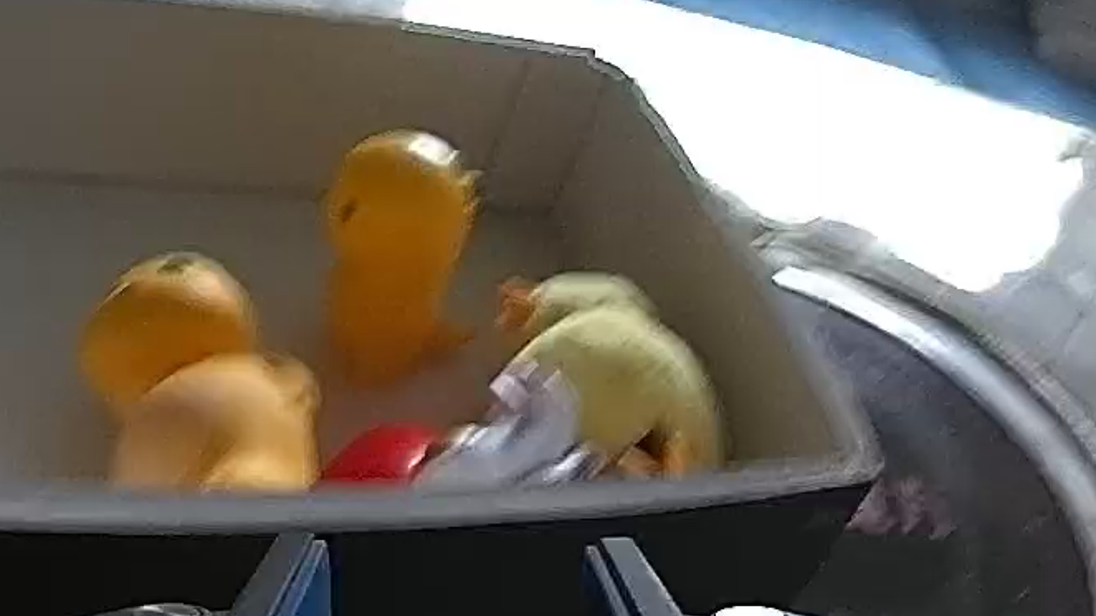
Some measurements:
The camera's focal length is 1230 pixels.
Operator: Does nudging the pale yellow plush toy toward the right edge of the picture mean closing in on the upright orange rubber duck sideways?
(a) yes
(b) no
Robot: (b) no
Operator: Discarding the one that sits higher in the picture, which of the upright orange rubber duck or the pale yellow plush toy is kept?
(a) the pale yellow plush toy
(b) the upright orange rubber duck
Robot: (a) the pale yellow plush toy
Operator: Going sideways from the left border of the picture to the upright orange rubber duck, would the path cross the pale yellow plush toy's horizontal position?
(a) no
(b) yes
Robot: (a) no
